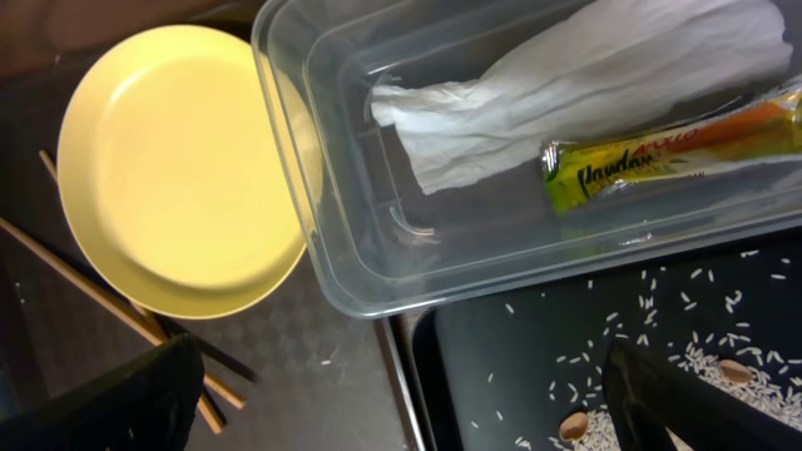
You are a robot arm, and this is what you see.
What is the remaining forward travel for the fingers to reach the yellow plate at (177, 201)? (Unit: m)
0.190 m

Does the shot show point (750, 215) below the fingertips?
no

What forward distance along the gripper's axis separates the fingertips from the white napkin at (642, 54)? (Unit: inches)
6.2 in

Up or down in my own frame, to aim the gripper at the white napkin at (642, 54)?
up

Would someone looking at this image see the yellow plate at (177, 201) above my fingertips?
yes

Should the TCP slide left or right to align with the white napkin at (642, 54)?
right

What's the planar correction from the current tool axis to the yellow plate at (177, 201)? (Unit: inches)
6.1 in to the left, 1.2 in down

